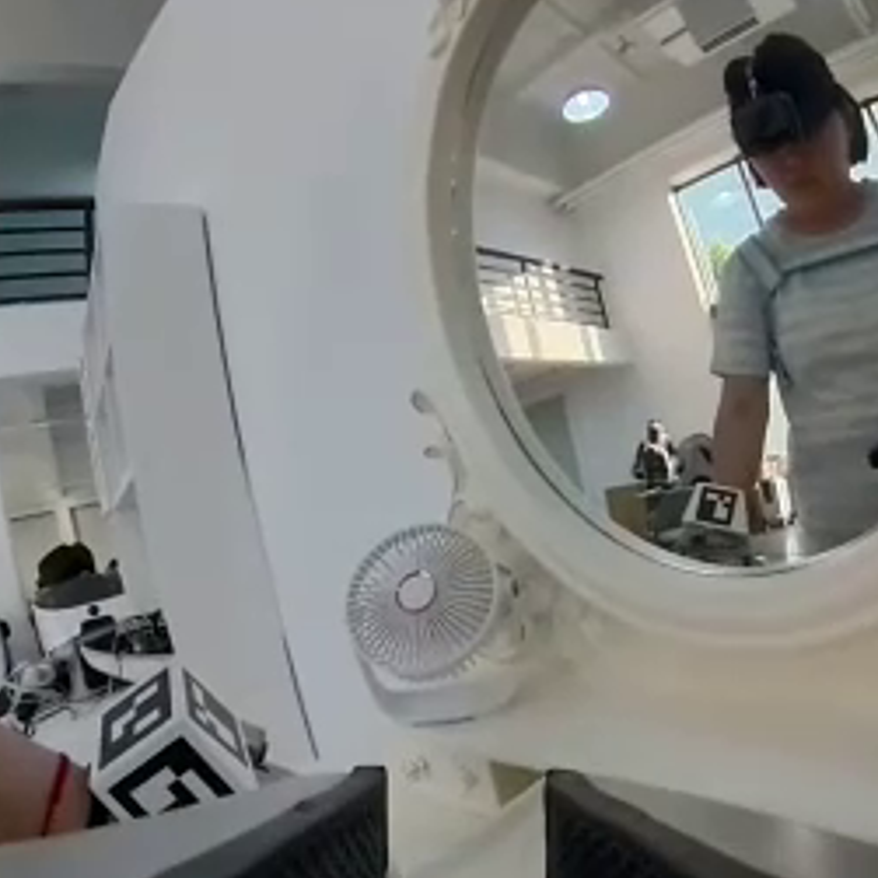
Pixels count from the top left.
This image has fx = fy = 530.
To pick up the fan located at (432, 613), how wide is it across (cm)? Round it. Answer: 16
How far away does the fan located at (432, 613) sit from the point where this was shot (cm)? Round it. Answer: 46
